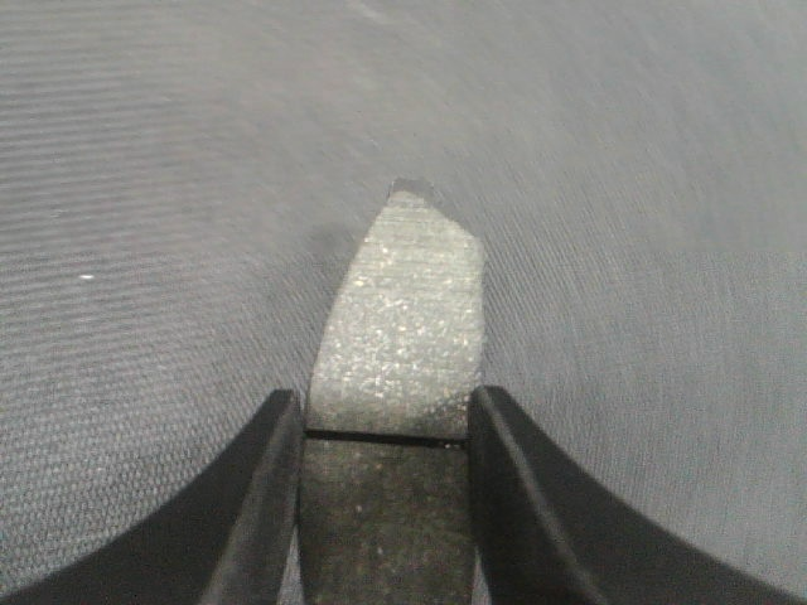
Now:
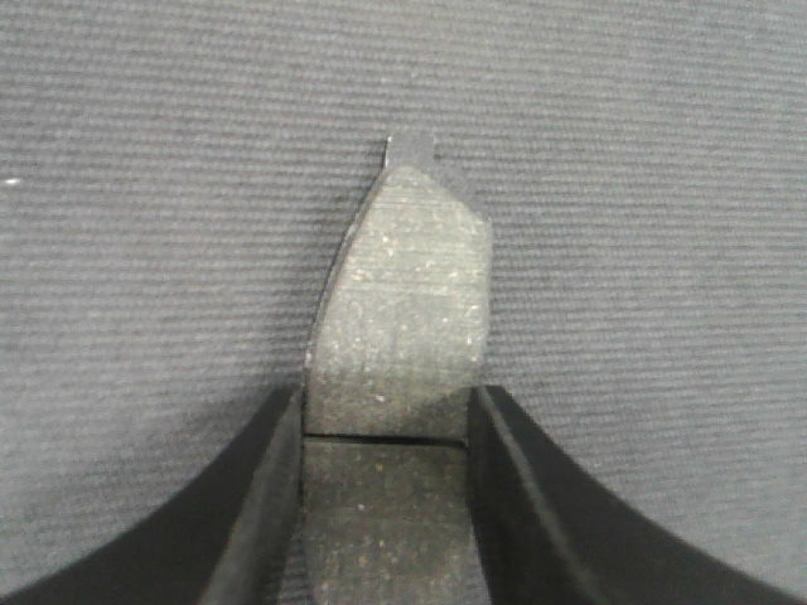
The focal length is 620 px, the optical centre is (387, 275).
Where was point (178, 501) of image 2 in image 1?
on the gripper
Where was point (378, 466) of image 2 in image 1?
moved
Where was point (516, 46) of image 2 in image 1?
[453, 110]
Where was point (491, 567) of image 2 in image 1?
on the gripper
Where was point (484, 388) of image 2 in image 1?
on the gripper
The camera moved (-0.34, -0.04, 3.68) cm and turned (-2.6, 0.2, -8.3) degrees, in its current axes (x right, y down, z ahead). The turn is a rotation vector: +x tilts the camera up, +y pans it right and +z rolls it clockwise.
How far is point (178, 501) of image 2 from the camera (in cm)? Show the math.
Same point in image 1: it moves with the camera, so can't triangulate
Estimated depth ≈ 7.7 cm
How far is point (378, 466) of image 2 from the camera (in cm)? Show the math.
Same point in image 1: it moved, so can't triangulate
Estimated depth ≈ 11.6 cm
